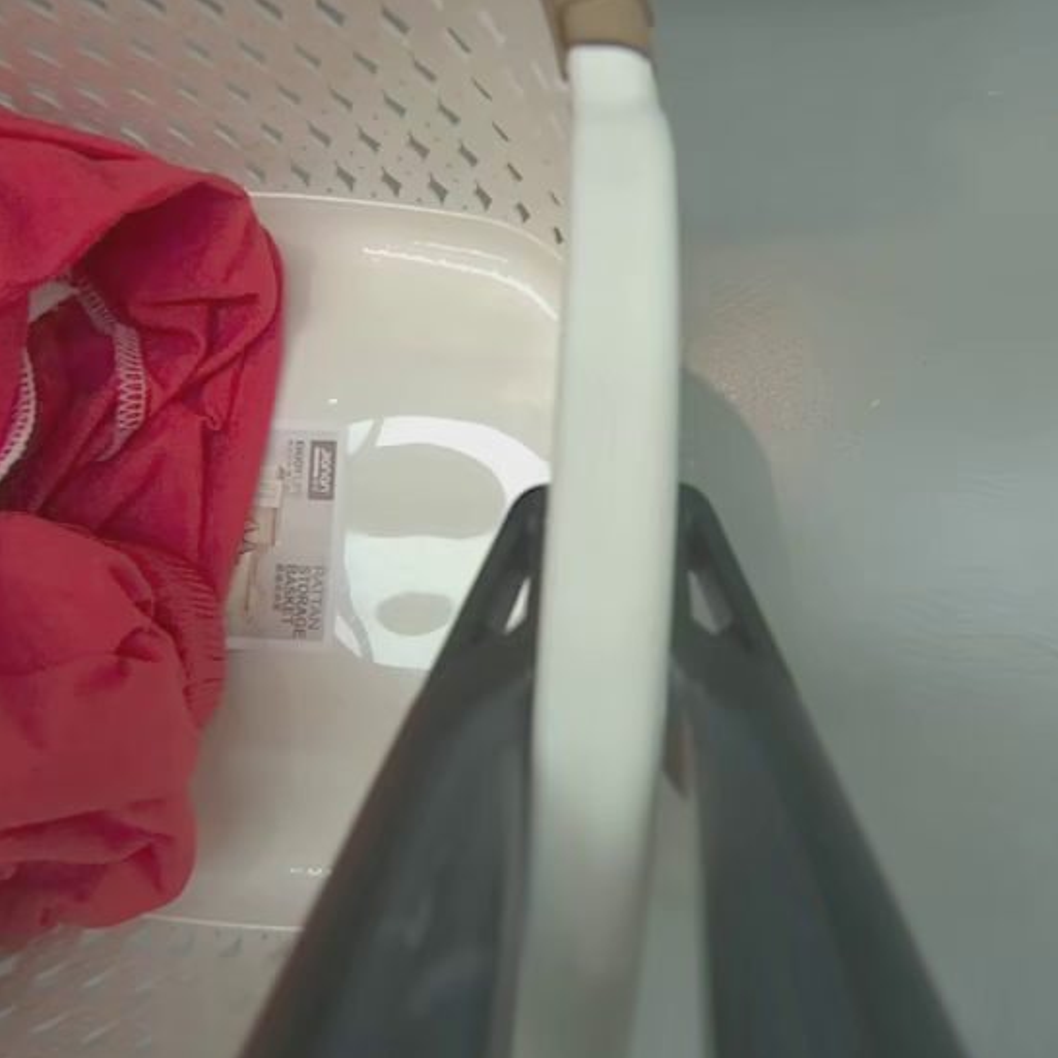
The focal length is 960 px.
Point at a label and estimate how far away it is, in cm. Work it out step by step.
Position in the image: (281, 605)
Edges: (281, 646), (289, 431)
Span in the image = √((289 − 281)² + (646 − 431)²) = 215 px
Real span ≈ 5.0 cm
Depth = focal length × real span / span in the image = 960 × 5.0 / 215 = 22.3 cm
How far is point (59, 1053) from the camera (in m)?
0.174
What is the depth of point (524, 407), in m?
0.221
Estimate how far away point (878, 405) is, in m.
0.239
